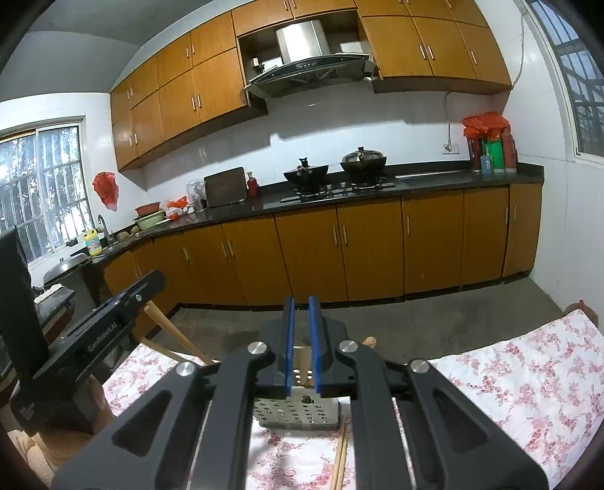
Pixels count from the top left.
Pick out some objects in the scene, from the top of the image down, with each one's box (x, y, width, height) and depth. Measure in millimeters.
1. range hood: [245, 20, 130, 79]; 1116 mm
2. black wok with lid: [341, 147, 46, 37]; 1369 mm
3. black wok with lid: [284, 158, 44, 35]; 1466 mm
4. red bottle: [247, 172, 12, 26]; 1901 mm
5. black gas stove: [280, 177, 115, 26]; 1437 mm
6. red plastic bag: [167, 196, 21, 13]; 2090 mm
7. white perforated plastic basket: [254, 346, 87, 84]; 246 mm

